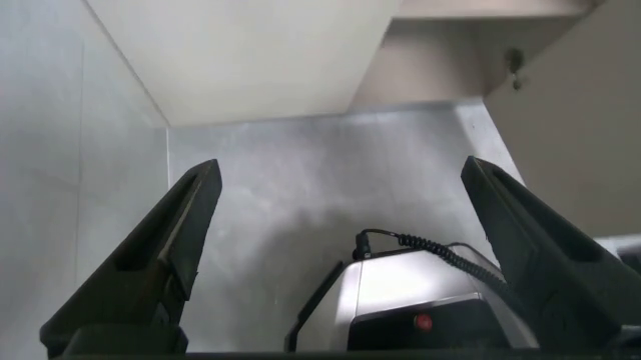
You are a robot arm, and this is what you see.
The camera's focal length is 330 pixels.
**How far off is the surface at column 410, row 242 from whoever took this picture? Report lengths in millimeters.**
About 585 millimeters from the camera.

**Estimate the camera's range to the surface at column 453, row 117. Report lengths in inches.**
Maybe 38.1 inches.

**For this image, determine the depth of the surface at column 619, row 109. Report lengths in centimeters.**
Close to 57.6 centimeters.

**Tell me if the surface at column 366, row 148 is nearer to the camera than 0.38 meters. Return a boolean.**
False

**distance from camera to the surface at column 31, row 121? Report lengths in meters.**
I'd estimate 0.332 meters.

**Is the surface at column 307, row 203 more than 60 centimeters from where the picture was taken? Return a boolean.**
True

